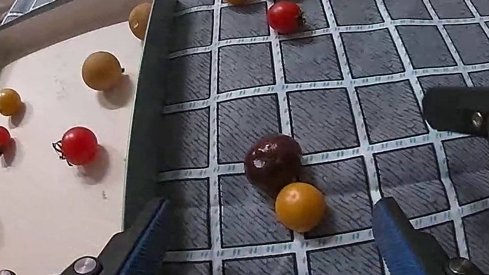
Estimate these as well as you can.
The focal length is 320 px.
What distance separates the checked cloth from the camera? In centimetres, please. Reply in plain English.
Depth: 17.5 cm.
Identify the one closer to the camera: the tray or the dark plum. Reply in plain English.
I'd say the dark plum.
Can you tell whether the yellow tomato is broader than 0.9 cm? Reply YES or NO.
YES
